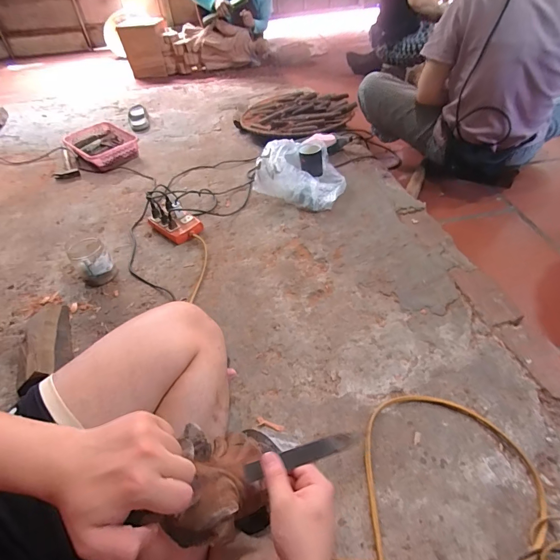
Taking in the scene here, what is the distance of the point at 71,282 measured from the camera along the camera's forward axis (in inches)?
37.28

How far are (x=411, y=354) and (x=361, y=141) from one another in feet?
3.23

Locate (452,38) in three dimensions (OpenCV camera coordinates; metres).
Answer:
(0.480, -0.671, 0.942)

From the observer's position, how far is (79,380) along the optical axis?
45.3 cm

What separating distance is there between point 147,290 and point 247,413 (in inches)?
17.34

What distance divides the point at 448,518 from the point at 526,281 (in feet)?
2.13

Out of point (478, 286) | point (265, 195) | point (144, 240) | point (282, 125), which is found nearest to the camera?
point (478, 286)

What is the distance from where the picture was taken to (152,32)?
1891 millimetres

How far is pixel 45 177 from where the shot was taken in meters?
1.34

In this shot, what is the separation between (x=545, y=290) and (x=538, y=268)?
0.270 ft

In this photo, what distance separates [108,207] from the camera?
1190mm

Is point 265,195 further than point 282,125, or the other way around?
point 282,125

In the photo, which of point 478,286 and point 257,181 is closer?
point 478,286

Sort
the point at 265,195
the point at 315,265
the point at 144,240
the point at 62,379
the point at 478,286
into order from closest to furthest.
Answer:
1. the point at 62,379
2. the point at 478,286
3. the point at 315,265
4. the point at 144,240
5. the point at 265,195

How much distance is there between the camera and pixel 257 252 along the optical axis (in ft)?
3.24

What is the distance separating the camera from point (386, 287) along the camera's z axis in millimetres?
848

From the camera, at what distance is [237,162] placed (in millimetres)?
1364

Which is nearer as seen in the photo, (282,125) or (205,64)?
(282,125)

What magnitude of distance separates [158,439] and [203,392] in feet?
0.65

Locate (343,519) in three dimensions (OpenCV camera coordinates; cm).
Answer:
(10.2, 38.4, 54.3)

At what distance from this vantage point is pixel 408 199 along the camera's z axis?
1.04 metres

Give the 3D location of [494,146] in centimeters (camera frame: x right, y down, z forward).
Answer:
(64.8, -40.4, 102.3)

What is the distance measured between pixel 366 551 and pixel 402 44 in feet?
6.53
